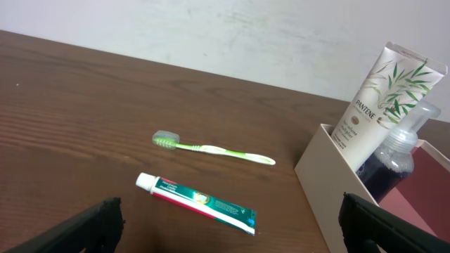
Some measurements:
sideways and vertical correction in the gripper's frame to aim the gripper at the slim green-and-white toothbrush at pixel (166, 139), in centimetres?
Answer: 8.9 cm left and 9.1 cm down
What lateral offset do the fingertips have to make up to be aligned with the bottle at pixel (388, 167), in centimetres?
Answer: 18.3 cm right
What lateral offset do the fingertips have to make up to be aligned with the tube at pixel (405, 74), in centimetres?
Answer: 17.4 cm right
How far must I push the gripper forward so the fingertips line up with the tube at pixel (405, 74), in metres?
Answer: Roughly 0.150 m
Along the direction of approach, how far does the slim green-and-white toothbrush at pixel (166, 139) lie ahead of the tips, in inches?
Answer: Roughly 8.7 in
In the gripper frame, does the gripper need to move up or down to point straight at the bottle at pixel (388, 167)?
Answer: Down
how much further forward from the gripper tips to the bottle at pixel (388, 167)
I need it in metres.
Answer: Roughly 0.139 m
